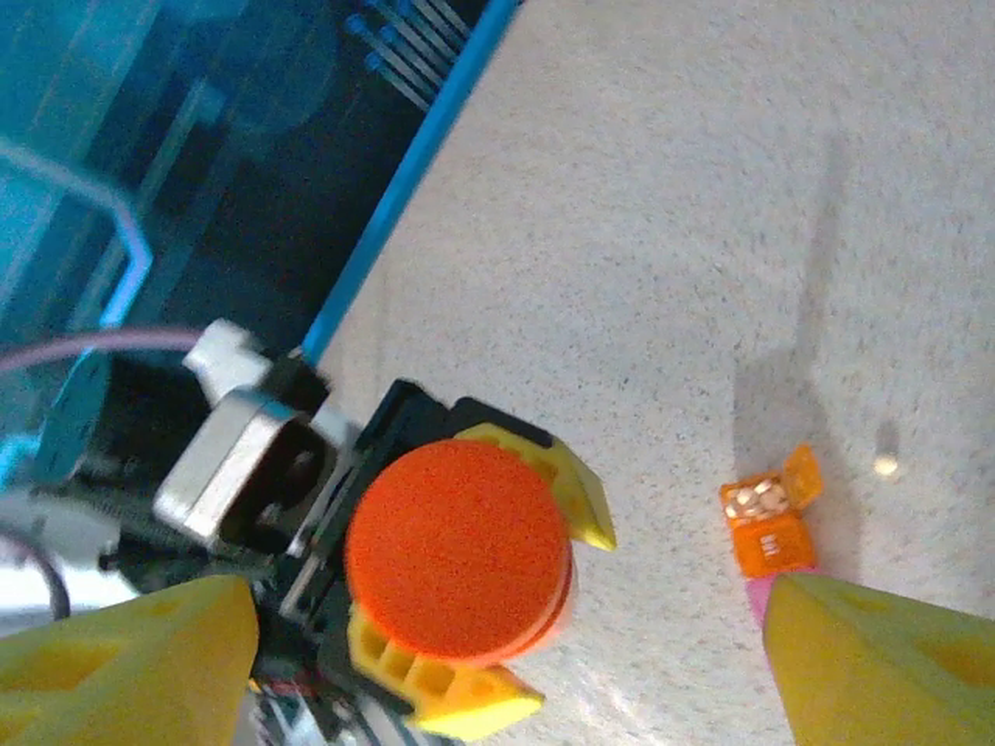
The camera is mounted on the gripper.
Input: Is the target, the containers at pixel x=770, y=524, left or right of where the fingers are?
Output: Right, judging by the image.
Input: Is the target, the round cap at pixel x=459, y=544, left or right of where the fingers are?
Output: Left, judging by the image.
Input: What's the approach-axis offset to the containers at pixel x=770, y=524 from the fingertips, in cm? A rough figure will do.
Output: 21 centimetres or so.
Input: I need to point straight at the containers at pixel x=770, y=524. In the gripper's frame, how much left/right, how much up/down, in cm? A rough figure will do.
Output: The gripper should go 15 centimetres right and 16 centimetres down.
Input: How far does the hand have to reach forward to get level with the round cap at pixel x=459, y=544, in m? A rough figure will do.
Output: Approx. 0.04 metres.
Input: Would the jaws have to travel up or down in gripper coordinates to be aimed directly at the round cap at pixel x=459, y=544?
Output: To aim directly at the round cap at pixel x=459, y=544, the end effector must shift, in its own frame, down.
